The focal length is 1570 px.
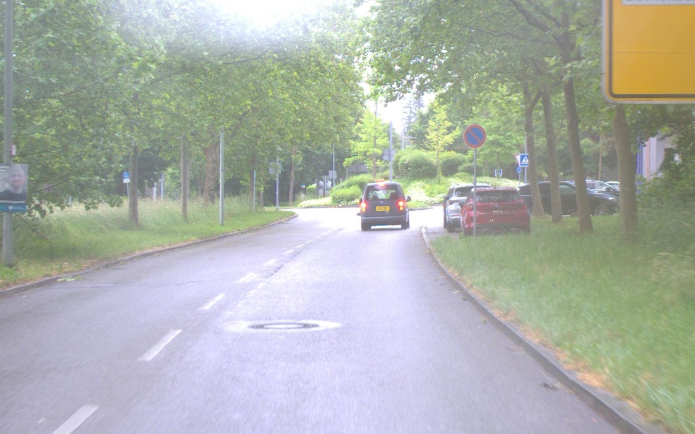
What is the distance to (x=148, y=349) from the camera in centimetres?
1515

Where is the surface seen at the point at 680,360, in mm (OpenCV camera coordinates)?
(2395, 1027, 11278)

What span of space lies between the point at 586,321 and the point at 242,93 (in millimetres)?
39568

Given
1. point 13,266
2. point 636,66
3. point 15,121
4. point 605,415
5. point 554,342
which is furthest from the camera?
point 15,121

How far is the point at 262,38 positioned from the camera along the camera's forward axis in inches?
2016

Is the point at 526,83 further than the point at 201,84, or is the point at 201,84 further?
the point at 201,84

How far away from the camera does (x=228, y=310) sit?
63.2ft

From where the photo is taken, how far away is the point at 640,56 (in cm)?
1505

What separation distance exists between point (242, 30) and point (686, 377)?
4214 centimetres

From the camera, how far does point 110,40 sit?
32568 millimetres

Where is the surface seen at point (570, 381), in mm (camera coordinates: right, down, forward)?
(1716, 1254, 12042)

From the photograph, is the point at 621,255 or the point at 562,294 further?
the point at 621,255

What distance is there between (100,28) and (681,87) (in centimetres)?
2409

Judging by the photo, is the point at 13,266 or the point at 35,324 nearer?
the point at 35,324

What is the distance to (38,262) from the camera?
1179 inches

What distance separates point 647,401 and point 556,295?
806 centimetres

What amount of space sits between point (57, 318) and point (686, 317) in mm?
7845

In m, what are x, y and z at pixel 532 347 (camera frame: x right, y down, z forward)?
(1.73, 1.22, 14.69)

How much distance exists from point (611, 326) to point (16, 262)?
1565 cm

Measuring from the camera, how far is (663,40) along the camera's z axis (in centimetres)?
1503

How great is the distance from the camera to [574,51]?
15210 millimetres

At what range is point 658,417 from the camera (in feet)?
31.3

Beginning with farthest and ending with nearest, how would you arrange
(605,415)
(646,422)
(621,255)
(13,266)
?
(13,266) > (621,255) > (605,415) > (646,422)
